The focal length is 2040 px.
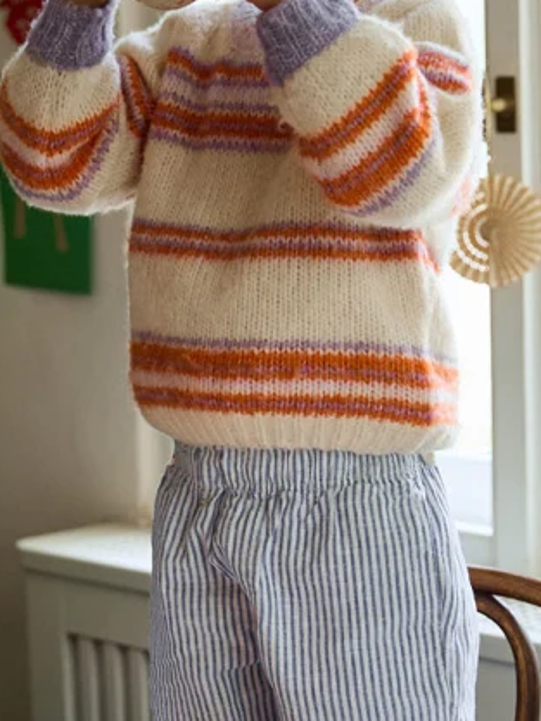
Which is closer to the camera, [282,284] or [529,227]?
[282,284]

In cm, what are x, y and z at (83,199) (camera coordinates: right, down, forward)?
(-15, -13, 167)

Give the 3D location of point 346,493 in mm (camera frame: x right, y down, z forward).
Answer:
(58, 101, 1552)

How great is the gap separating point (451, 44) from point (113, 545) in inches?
45.4

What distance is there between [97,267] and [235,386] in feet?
3.73

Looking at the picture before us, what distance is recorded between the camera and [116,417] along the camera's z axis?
106 inches

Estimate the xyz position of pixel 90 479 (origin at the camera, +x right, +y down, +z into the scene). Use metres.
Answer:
(-0.24, 0.16, 2.74)

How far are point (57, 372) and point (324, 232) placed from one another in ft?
4.12

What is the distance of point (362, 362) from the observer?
1547mm

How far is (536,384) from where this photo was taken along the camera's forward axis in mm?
2266

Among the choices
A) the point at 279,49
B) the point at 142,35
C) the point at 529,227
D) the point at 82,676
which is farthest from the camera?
the point at 82,676

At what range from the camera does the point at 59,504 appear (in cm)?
279

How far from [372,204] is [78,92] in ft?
0.90

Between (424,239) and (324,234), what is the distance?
0.29ft

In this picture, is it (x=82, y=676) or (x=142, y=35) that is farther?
(x=82, y=676)

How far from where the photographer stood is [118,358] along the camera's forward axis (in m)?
2.67

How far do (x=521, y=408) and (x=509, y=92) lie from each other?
13.6 inches

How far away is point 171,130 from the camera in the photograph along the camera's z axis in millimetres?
1632

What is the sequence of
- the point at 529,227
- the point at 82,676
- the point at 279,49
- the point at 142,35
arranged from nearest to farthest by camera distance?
the point at 279,49 < the point at 142,35 < the point at 529,227 < the point at 82,676

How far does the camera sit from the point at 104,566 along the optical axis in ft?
8.16

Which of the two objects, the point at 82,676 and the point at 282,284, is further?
the point at 82,676

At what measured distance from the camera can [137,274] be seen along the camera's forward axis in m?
1.64

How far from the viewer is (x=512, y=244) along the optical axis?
7.07ft
